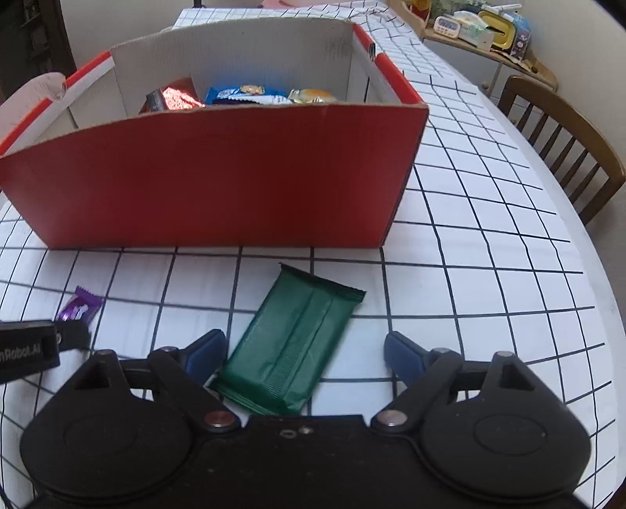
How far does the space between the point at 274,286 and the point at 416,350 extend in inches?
3.53

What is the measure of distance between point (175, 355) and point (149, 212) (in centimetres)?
9.7

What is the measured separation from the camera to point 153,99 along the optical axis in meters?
0.204

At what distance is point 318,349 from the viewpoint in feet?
0.482

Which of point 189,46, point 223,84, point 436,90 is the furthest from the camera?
point 436,90

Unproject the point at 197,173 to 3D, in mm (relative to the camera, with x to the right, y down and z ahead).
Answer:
(-52, -44, 127)

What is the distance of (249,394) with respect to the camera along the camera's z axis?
135mm

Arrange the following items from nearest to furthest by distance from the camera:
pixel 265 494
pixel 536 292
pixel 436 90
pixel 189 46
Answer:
pixel 265 494 → pixel 536 292 → pixel 189 46 → pixel 436 90

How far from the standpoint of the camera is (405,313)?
0.562 ft

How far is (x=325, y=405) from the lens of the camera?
0.142m

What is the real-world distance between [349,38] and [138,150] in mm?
244

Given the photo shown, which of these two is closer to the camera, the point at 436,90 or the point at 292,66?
the point at 292,66

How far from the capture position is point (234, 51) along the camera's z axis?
0.778 ft

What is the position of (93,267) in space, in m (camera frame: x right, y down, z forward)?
(-0.161, 0.001, 0.177)

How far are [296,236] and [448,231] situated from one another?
12.0 centimetres

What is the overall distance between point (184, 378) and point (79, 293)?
0.158m

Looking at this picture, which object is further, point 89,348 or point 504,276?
point 504,276

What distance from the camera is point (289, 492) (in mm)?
38

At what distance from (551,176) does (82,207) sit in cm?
49.1

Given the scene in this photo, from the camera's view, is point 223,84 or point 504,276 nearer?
point 504,276

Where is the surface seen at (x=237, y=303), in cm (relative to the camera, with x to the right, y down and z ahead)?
(-4.2, 2.2, 17.0)

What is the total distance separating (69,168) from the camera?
0.369ft

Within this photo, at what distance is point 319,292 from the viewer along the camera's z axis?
0.164 m
